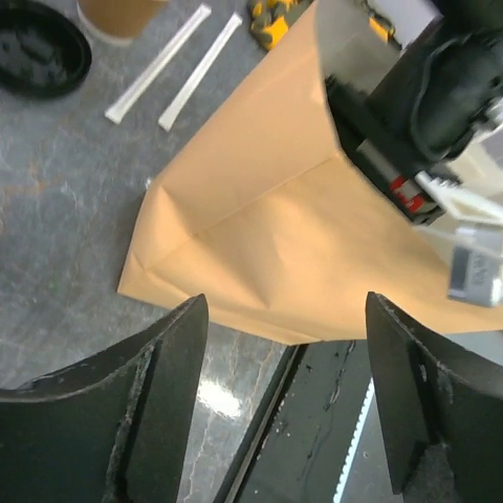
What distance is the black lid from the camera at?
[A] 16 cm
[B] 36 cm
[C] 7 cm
[B]

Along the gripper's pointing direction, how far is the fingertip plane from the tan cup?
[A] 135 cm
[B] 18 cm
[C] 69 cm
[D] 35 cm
[D]

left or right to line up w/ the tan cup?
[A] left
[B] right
[A]

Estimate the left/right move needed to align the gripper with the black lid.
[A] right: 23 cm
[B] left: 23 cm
[B]

